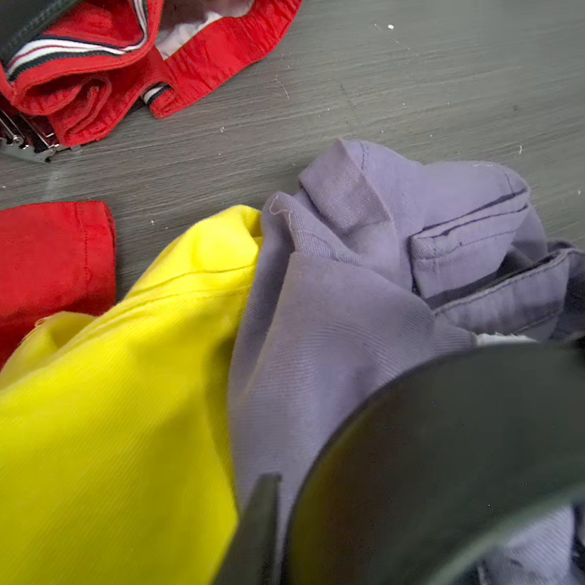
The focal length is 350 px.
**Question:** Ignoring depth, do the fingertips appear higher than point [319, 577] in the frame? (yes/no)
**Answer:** Yes.

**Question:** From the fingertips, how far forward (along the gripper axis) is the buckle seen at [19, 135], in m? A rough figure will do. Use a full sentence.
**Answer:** Ignoring sideways offset, the buckle seen at [19, 135] is ahead of the fingertips along the tool axis by 0.21 m.

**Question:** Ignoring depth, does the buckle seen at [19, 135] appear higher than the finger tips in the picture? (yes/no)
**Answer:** Yes.

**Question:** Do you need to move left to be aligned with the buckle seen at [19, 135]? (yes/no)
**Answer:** Yes.

